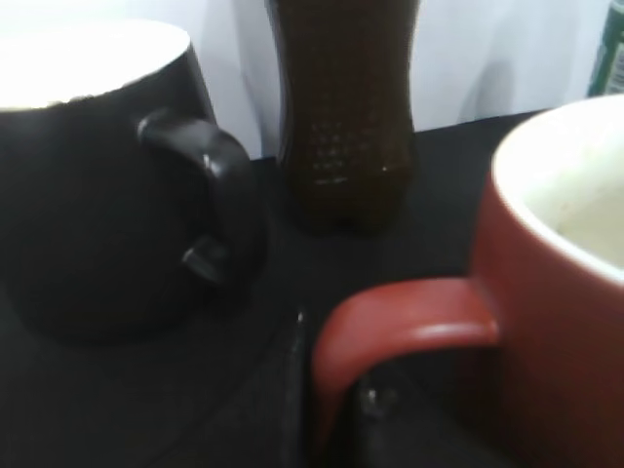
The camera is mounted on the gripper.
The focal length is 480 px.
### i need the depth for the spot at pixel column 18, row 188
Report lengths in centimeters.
About 13.6 cm.

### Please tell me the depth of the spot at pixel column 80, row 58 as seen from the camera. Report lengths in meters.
About 0.179 m.

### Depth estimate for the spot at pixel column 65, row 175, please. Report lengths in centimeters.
About 13.5 cm.

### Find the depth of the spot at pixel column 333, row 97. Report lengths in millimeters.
About 173 mm.

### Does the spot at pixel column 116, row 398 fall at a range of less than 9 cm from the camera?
No.

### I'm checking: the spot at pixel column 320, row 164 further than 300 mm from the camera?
No.

